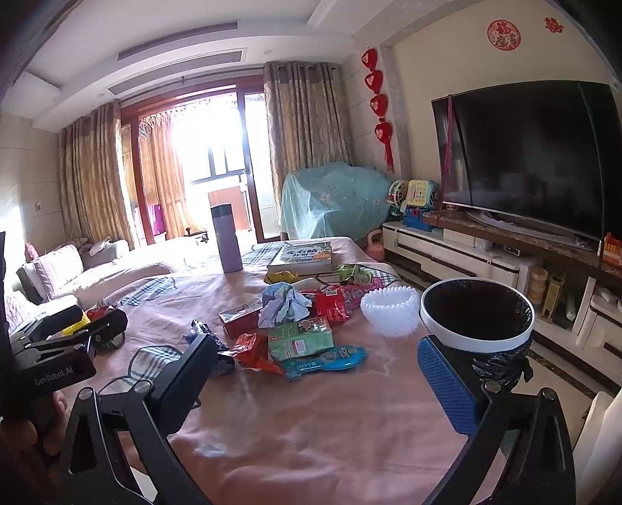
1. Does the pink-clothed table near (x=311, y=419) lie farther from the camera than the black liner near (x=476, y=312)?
no
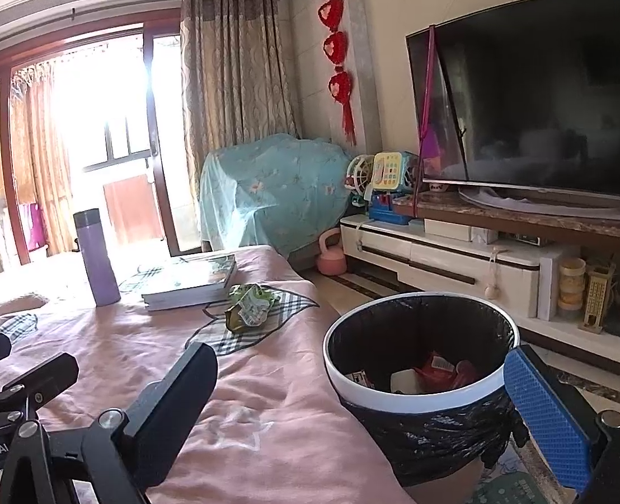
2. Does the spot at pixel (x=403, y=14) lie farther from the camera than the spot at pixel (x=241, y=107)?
no
